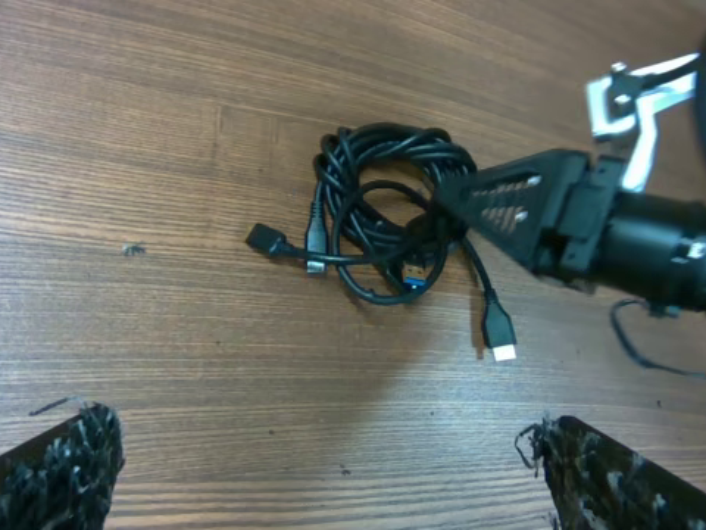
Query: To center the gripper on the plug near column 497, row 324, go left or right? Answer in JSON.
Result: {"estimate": "right"}
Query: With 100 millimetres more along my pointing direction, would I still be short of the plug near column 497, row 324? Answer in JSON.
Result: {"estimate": true}
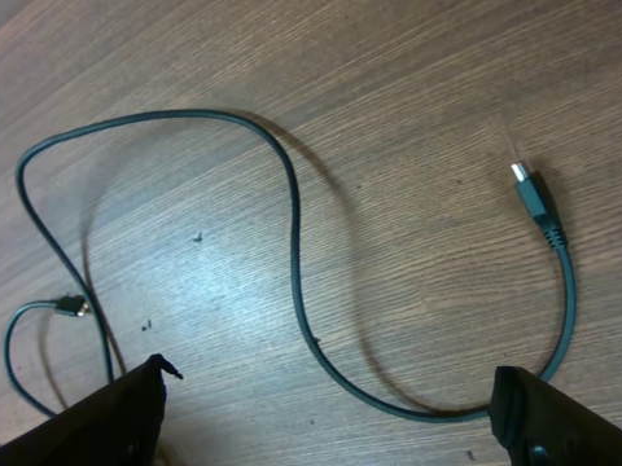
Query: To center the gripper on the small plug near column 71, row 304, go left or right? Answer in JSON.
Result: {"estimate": "left"}
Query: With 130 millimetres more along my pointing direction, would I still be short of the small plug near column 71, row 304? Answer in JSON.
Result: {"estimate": true}
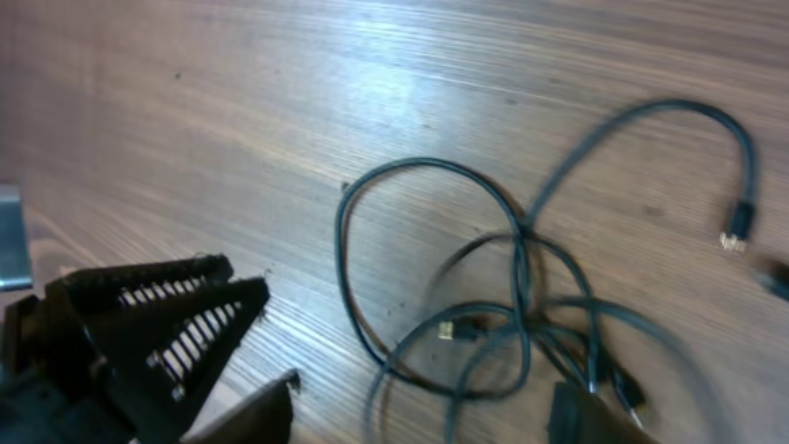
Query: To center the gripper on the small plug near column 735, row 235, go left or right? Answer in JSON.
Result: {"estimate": "right"}
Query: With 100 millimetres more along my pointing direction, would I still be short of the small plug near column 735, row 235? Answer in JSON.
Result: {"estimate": true}
